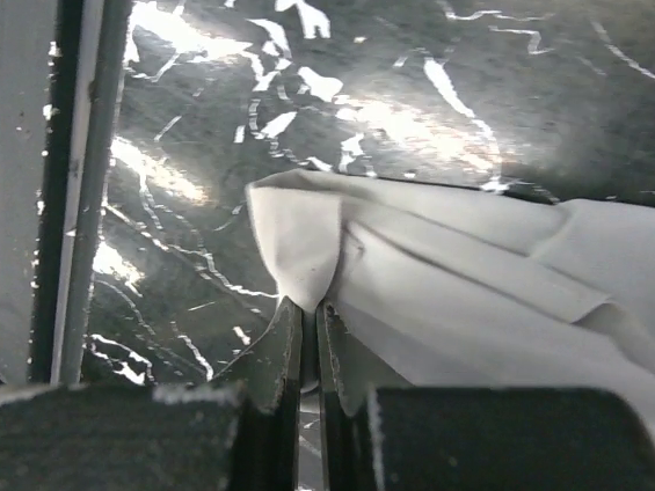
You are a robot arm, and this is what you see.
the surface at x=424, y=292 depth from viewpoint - 0.135 m.
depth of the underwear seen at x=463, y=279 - 0.128 m.
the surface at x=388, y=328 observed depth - 0.144 m.
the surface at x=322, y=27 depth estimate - 0.135 m.
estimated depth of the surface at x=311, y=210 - 0.147 m.
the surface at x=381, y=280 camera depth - 0.141 m.
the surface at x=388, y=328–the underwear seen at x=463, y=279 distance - 0.030 m.
